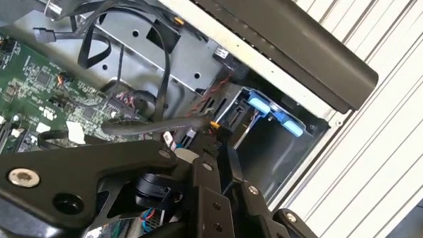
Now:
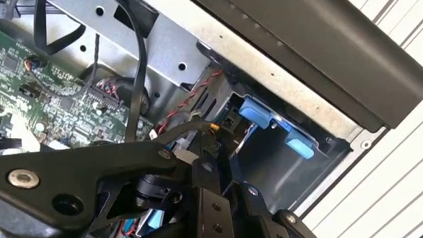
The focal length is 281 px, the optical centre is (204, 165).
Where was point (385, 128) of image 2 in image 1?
[351, 110]
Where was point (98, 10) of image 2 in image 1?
[134, 32]
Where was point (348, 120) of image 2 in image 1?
[326, 105]
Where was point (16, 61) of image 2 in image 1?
[48, 77]
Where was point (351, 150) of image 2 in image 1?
[329, 127]
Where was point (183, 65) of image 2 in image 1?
[197, 74]
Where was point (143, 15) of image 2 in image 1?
[168, 36]
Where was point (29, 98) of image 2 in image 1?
[56, 109]
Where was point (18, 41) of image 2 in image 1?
[51, 60]
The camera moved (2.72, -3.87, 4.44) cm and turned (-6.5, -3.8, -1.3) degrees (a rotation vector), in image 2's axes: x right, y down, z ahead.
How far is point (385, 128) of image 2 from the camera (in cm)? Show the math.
Match in image 1: (351, 110)
Lens distortion: small
With the camera's turn undone = (351, 110) rotated by (6.5, 3.8, 1.3) degrees = (382, 77)
Disparity in y = 77 − 128 = -51 px
Pixels from centre = 77 − 165 = -88 px
Depth = (focal length × move down − pixels from centre × move ahead) ÷ disparity = (281 × (-3.87) − (-88) × 4.44) ÷ (-51) = (-1087.47 − (-390.72)) ÷ (-51) = -696.75 ÷ (-51) = 13.7 cm
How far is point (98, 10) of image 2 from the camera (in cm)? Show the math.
Match in image 1: (134, 32)
Lens distortion: small
With the camera's turn undone = (134, 32) rotated by (6.5, 3.8, 1.3) degrees = (153, -9)
Disparity in x = 153 − 98 = 55 px
Pixels from centre = 153 − 204 = -51 px
Depth = (focal length × move right − pixels from centre × move ahead) ÷ disparity = (281 × 2.72 − (-51) × 4.44) ÷ 55 = (764.32 − (-226.44)) ÷ 55 = 990.76 ÷ 55 = 18.0 cm
